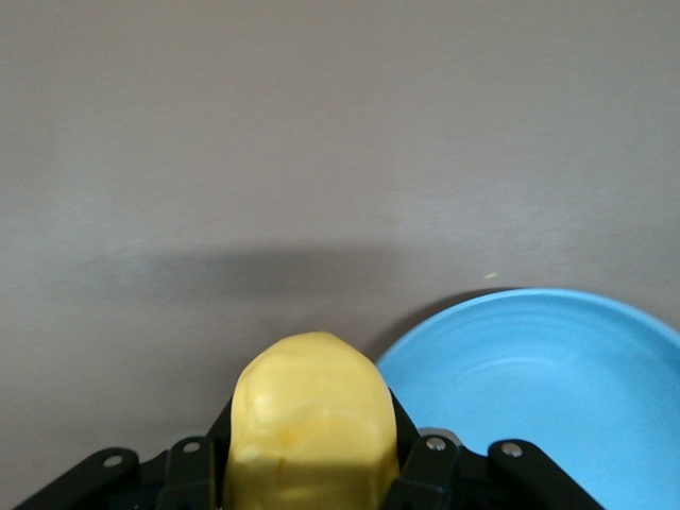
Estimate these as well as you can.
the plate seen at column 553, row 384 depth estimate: 0.217 metres
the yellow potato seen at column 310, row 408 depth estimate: 0.115 metres
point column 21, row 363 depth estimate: 0.262 metres
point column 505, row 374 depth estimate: 0.218 metres
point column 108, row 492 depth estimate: 0.098 metres
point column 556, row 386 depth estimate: 0.216 metres
